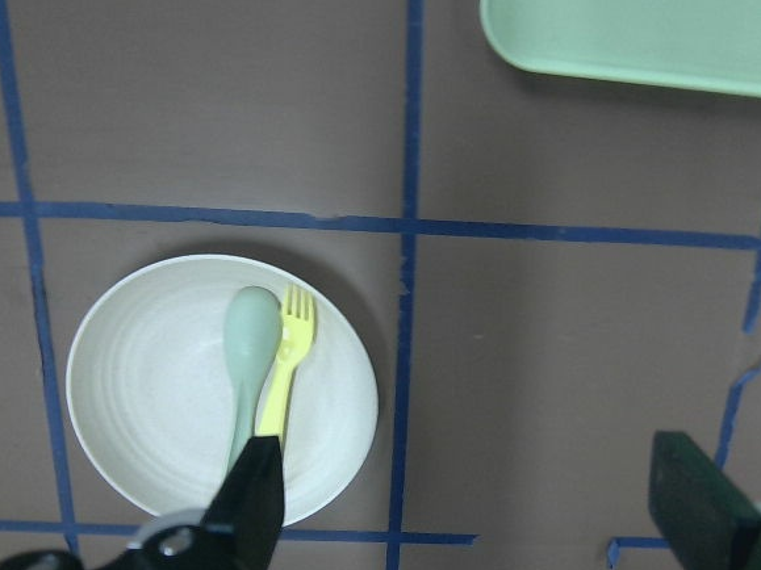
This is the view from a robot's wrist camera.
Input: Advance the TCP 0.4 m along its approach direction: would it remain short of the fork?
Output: No
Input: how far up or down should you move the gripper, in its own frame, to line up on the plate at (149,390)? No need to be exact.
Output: Down: 0.08 m
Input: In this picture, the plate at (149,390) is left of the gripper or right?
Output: Left
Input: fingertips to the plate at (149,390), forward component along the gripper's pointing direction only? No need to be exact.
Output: ~0.25 m
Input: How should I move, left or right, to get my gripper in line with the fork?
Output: Left
